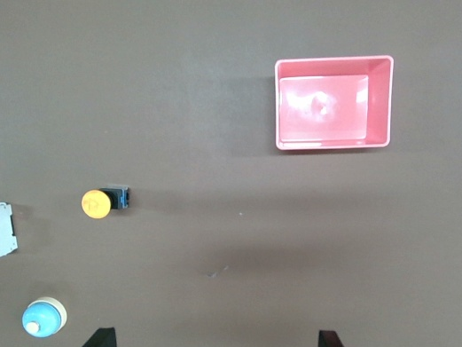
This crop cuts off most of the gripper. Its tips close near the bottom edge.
### What's the straight-line gap from fingertip to the pink bin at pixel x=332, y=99 (centimeters)?
42.2

### What horizontal-and-vertical displacement aligns the gripper with the yellow button (centimeters)? Count right and up as positive.
[-18.3, +4.0]

### Compute the distance along the gripper's forward axis from the finger tips to the yellow button. Answer in centimeters.
30.2

